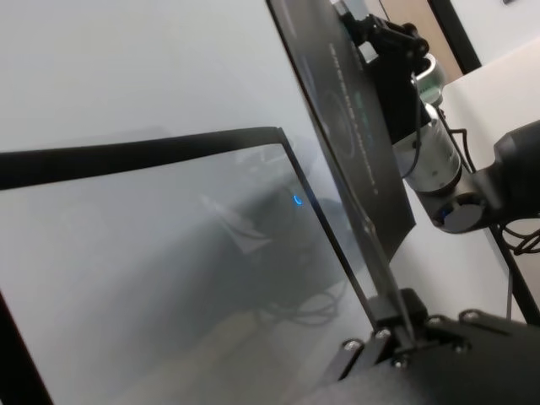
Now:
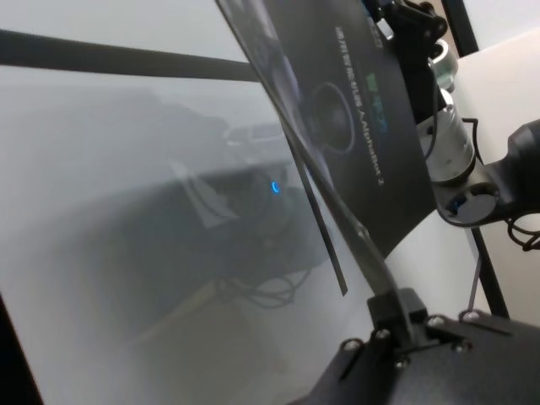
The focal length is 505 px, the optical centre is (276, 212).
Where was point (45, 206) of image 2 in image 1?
[91, 310]
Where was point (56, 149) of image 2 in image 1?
[95, 252]
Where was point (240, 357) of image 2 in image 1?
out of view
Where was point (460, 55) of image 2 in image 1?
[463, 71]
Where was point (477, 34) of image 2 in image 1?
[478, 51]
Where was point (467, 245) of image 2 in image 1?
[494, 263]
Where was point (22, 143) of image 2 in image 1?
[65, 252]
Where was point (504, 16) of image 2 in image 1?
[503, 31]
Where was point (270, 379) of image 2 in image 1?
out of view
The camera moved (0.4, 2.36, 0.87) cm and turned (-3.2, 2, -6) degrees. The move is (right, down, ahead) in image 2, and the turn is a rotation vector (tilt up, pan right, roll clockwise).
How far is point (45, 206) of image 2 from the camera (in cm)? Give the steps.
Same point in image 1: (91, 310)
Lens distortion: small
With the camera's turn undone = (91, 310) rotated by (3.2, -2, 6) degrees = (65, 261)
Parallax in y = 261 − 206 = 55 px
Pixels from centre = 261 − 212 = 49 px
Depth = (focal length × move down − pixels from centre × move ahead) / parallax = (505 × 2.36 − 49 × 0.87) / 55 = (1191.8 − 42.63) / 55 = 1149.17 / 55 = 20.9 cm
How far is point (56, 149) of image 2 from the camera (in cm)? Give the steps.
Same point in image 1: (95, 252)
Lens distortion: small
With the camera's turn undone = (95, 252) rotated by (3.2, -2, 6) degrees = (73, 204)
Parallax in y = 204 − 149 = 55 px
Pixels from centre = 204 − 212 = -8 px
Depth = (focal length × move down − pixels from centre × move ahead) / parallax = (505 × 2.36 − (-8) × 0.87) / 55 = (1191.8 − (-6.96)) / 55 = 1198.76 / 55 = 21.8 cm
